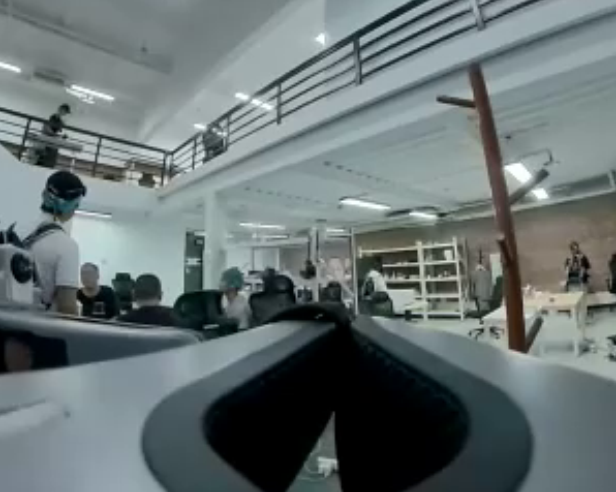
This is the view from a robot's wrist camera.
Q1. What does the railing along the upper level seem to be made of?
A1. Dark painted metal

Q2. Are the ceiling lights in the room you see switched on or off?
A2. The ceiling lights are switched on.

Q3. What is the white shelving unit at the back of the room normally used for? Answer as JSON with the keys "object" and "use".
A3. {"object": "white shelving unit", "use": "storing and organizing items"}

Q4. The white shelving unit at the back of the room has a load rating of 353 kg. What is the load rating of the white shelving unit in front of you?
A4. 353 kg

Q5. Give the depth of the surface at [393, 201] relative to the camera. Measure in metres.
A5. 5.45

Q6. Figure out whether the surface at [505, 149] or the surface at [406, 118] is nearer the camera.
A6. surface at [406, 118]

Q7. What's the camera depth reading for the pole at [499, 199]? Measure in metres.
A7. 0.51

